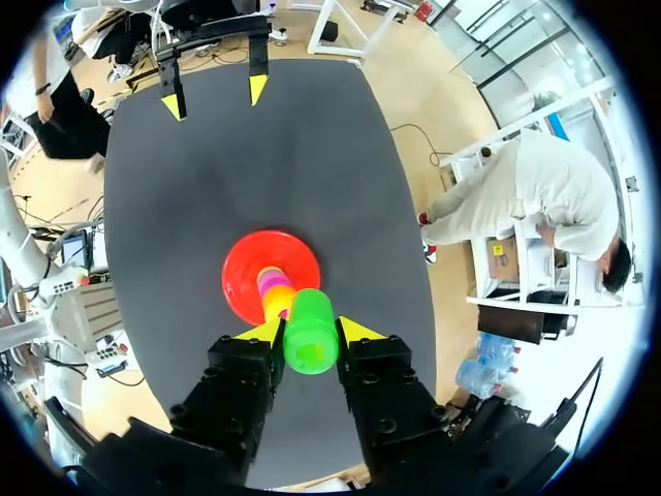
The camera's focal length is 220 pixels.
Distance from point [246, 290] to the green cylinder located at [310, 334]? Reply in plain English.
The distance is about 293 millimetres.

How far is the green cylinder located at [310, 334] from me, looking through this camera? Reply in plain English.
Estimated at 76 millimetres.

Give the depth of point [464, 295] relative to the camera. Reply in plain English.
1384 millimetres, roughly.

Compute the depth of point [461, 398] in camera coordinates. Reply in plain English.
That's 1372 millimetres.

What's the z-distance of point [475, 343] from the camera? Reply in plain English.
Approximately 1414 millimetres.

I want to know how far point [420, 261] is from point [373, 238]. Reply in plain English.
I'd say 136 millimetres.

does point [420, 261] sit further than 800 millimetres away from the lens
(yes/no)
no

From where the camera is, is point [246, 290] the more distant one compared to point [380, 187]? (yes/no)
no

